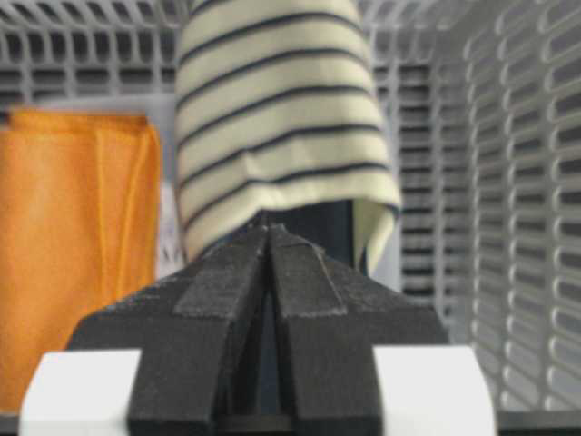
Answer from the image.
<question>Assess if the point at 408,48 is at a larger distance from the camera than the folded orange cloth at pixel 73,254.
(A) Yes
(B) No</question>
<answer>(A)</answer>
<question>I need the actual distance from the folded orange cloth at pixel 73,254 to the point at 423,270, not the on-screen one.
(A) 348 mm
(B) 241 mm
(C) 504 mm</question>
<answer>(B)</answer>
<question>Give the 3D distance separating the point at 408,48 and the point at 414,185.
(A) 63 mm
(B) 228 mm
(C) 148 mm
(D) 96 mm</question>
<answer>(D)</answer>
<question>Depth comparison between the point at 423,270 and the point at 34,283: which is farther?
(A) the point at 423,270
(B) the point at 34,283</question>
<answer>(A)</answer>
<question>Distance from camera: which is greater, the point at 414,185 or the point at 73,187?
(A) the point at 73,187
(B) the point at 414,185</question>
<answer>(B)</answer>
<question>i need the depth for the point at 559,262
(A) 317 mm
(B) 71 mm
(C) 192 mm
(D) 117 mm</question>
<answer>(A)</answer>
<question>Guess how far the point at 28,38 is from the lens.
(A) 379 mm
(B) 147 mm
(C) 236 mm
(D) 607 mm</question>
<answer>(A)</answer>
